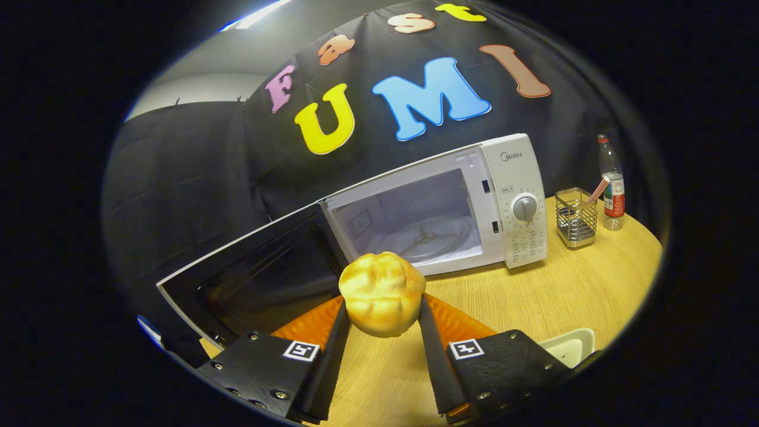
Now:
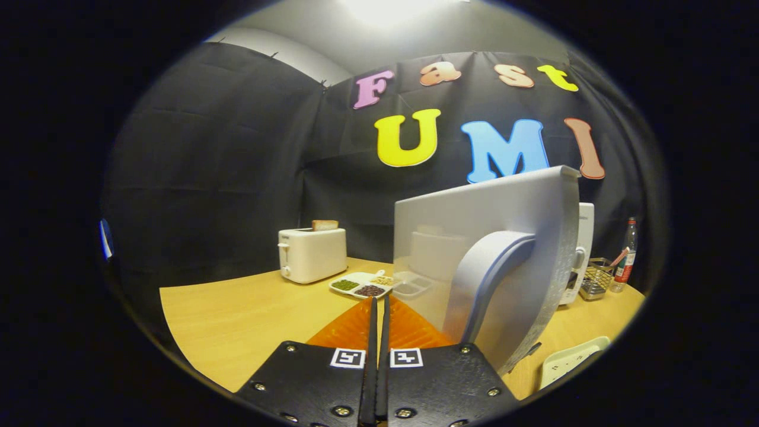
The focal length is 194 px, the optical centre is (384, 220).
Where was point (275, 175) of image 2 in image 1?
[236, 204]
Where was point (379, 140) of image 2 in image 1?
[304, 134]
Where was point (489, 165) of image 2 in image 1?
[413, 116]
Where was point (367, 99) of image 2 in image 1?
[281, 100]
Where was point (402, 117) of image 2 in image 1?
[315, 104]
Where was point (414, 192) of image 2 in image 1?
[354, 171]
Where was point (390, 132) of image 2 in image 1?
[310, 123]
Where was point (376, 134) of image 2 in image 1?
[299, 129]
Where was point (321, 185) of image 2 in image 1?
[277, 194]
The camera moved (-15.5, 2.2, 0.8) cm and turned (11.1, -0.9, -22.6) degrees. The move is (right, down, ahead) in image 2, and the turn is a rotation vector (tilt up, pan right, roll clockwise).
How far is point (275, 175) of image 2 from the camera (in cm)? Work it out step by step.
Match in image 1: (236, 204)
Lens distortion: too large to triangulate
Depth ≈ 83.5 cm
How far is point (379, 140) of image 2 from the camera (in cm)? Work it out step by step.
Match in image 1: (304, 134)
Lens distortion: too large to triangulate
Depth ≈ 82.0 cm
